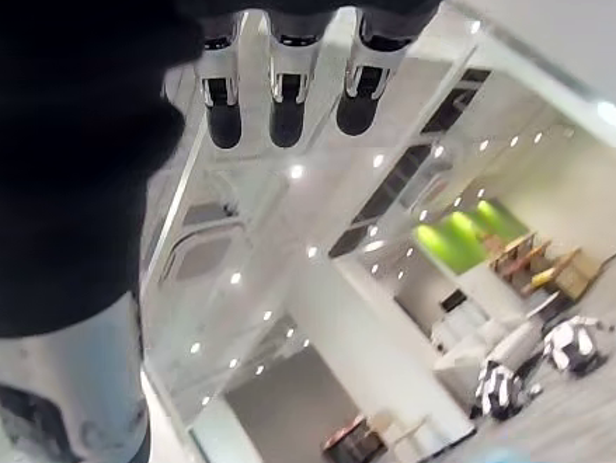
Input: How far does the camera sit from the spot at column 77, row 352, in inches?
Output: The camera is 2.9 in from the spot at column 77, row 352.
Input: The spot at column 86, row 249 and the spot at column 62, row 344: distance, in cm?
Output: About 2.4 cm apart.
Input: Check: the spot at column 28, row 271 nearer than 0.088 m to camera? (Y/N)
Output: Y
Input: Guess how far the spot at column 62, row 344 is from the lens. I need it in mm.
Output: Roughly 72 mm from the viewpoint.
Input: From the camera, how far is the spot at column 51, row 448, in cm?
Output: Roughly 8.9 cm.
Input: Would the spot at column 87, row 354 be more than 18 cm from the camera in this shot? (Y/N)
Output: N
